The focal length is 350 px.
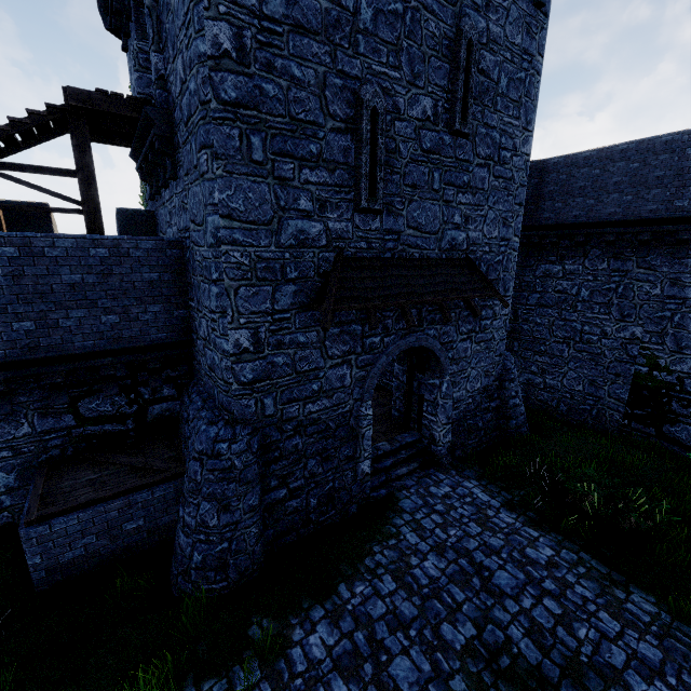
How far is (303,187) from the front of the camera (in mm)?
6785

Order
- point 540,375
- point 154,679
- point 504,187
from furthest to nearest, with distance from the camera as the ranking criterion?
1. point 540,375
2. point 504,187
3. point 154,679

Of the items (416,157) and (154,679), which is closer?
(154,679)

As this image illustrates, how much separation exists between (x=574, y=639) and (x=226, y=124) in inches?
418

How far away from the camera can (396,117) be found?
764 centimetres

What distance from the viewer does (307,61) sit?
6.30 meters

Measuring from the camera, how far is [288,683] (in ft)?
17.0

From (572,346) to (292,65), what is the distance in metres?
14.3

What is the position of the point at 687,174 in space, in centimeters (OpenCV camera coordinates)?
(1061, -531, 1073)

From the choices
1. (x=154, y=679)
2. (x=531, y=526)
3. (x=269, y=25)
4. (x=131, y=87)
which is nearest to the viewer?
(x=154, y=679)

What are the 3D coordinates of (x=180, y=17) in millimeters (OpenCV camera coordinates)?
(-2872, -5717, 6027)

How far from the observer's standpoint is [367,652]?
568cm

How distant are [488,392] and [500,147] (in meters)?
7.72

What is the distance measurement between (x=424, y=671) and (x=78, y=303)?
9.65 m

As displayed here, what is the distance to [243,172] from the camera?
6.09 m

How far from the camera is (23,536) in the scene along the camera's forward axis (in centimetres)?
645

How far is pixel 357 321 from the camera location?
8.27m

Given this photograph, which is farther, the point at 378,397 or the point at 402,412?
the point at 378,397

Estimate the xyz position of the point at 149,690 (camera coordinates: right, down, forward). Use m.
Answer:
(-2.86, 5.04, 5.05)

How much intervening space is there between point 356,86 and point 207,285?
16.4ft

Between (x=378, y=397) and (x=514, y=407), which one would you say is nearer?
(x=514, y=407)

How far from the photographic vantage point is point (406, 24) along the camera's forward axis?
7.28 m

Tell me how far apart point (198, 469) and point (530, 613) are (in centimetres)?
680
